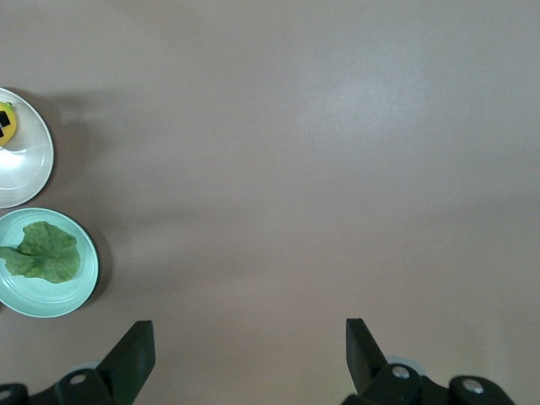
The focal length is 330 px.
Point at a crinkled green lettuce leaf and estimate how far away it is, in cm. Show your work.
Pixel: (45, 255)
Edge pixels: (36, 277), (46, 222)
Size in pixels = √((46 − 36)² + (277 − 222)²) = 56 px
Real size ≈ 10.1 cm
Distance = focal length × real size / size in pixels = 330 × 10.1 / 56 = 59.5 cm
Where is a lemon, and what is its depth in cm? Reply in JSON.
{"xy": [8, 120], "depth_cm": 51.8}
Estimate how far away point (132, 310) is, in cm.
59.7
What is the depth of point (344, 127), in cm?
55.5
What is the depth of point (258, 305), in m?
0.60
